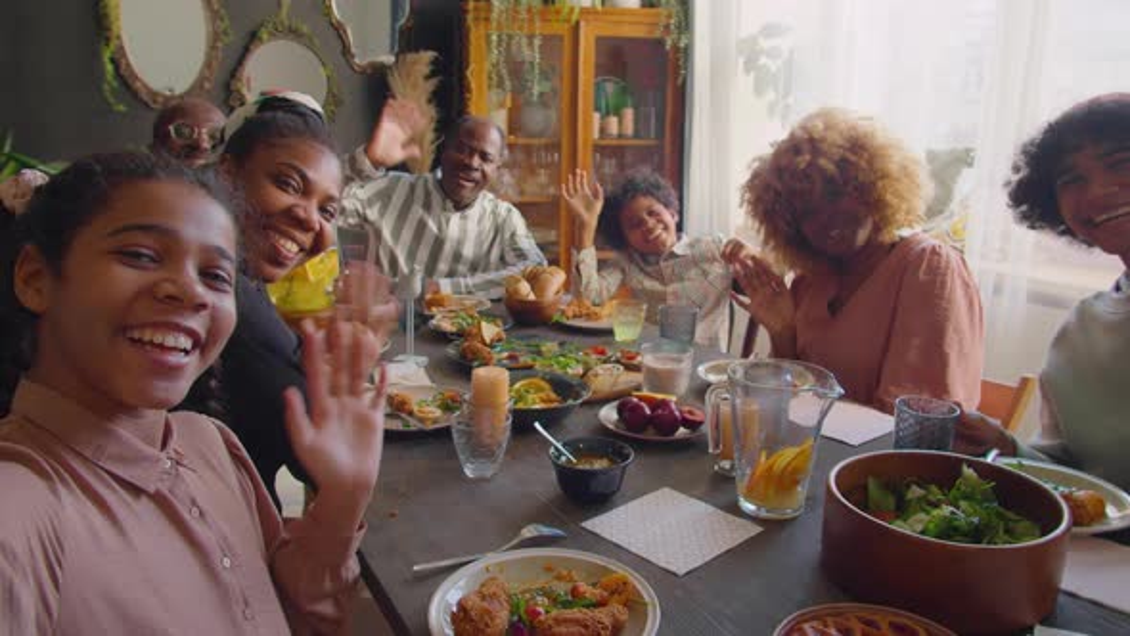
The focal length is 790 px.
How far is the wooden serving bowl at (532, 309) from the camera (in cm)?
243.2
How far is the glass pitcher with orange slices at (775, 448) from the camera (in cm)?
119.7
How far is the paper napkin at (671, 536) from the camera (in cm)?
113.1
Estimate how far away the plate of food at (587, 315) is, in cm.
246.9
